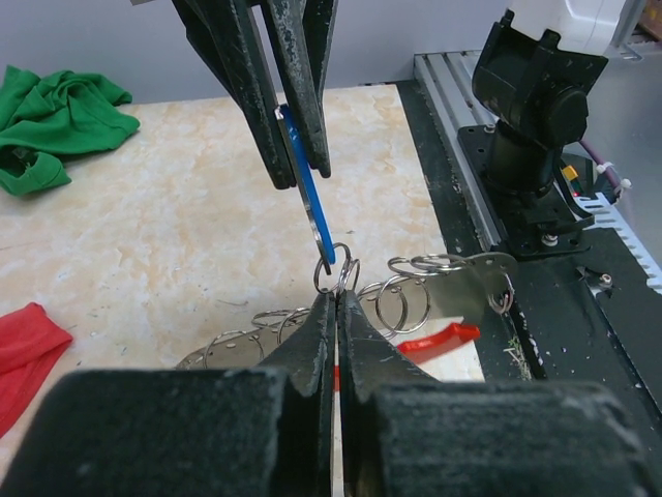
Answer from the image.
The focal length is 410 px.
- the surface at (107, 283) distance from lens: 36.0cm
- estimated depth of the surface at (617, 478): 2.9cm
- 3D dist the surface at (617, 478) to the surface at (575, 454): 0.3cm
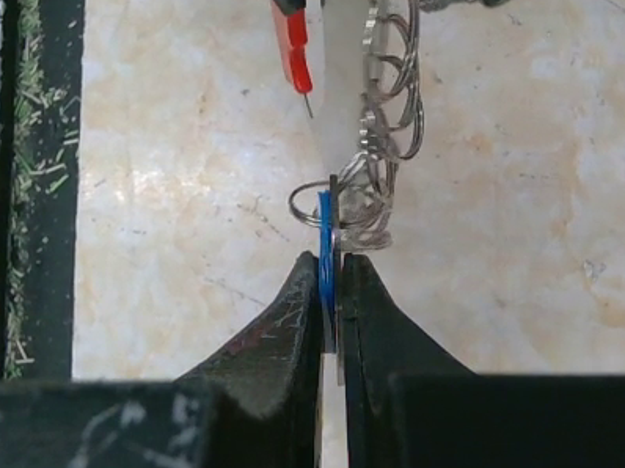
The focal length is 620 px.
- the surface at (335, 294) distance from lens: 11.6cm
- estimated depth of the surface at (272, 22): 32.1cm
- 3D dist the surface at (25, 371) to the surface at (219, 223): 12.7cm
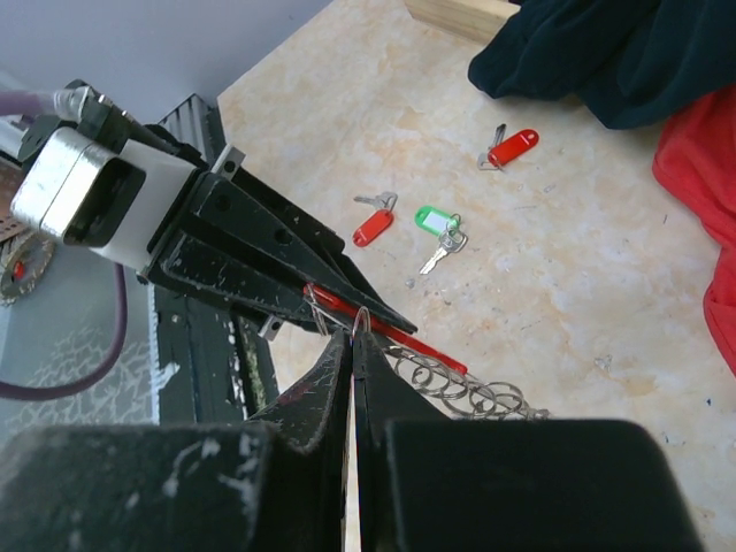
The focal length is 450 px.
- the surface at (518, 97) distance from lens: 44.1cm
- estimated depth of the surface at (380, 105): 53.5cm
- 3D dist the surface at (518, 97) to the surface at (186, 183): 35.5cm
